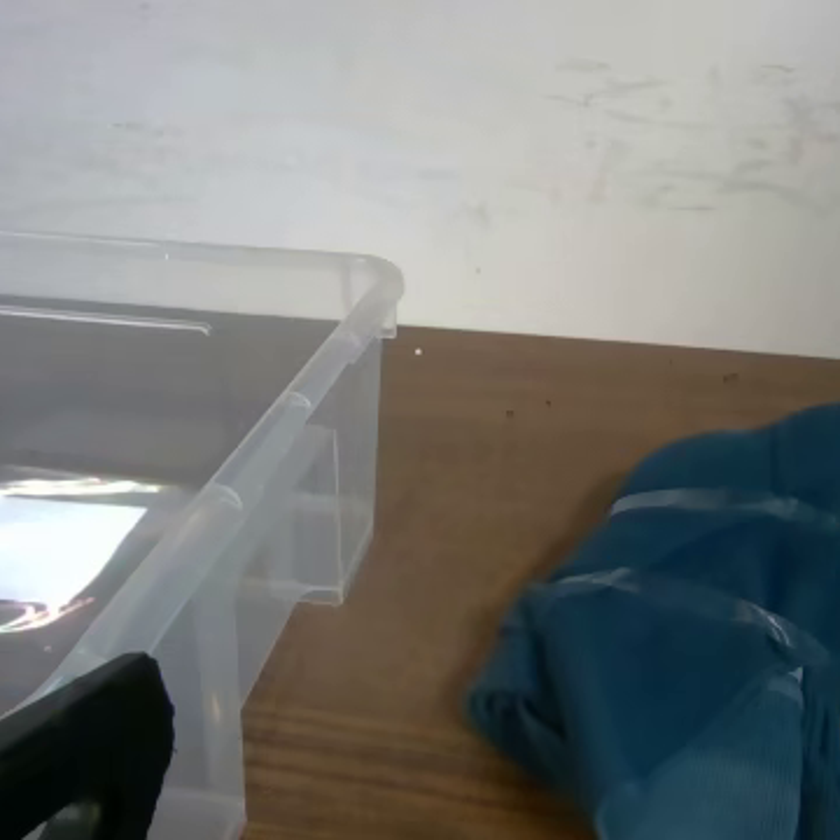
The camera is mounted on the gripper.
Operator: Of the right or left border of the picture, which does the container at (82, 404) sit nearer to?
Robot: left
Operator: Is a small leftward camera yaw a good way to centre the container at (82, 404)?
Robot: yes
